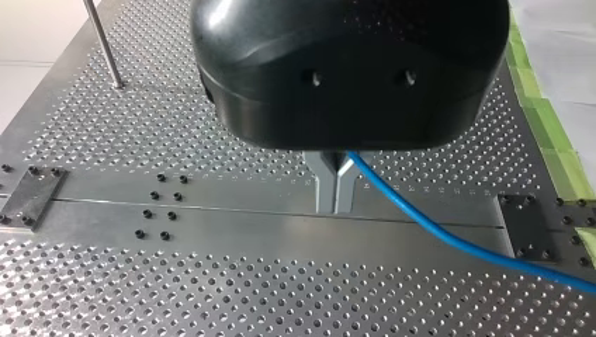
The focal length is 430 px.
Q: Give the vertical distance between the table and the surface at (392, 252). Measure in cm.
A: 0.0
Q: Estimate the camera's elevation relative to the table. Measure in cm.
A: 43.9
